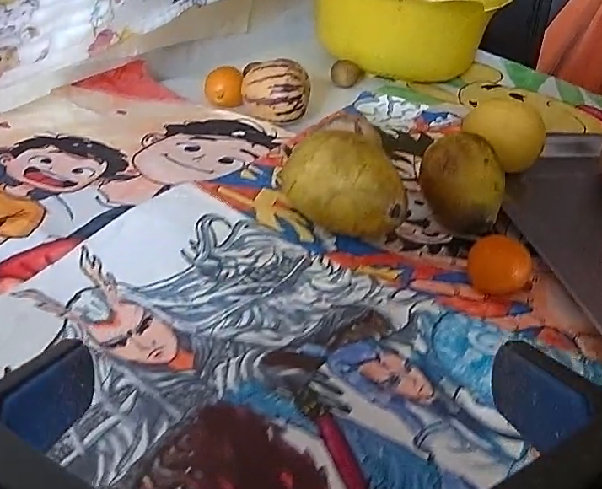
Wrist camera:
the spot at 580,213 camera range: 40.4 centimeters.
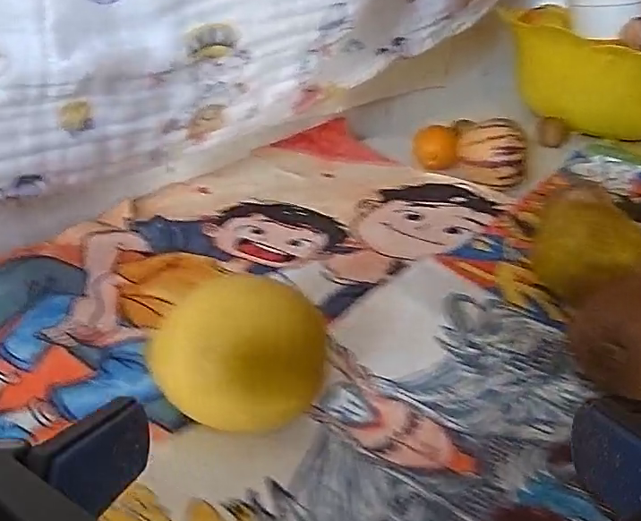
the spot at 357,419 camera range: 24.3 centimeters.
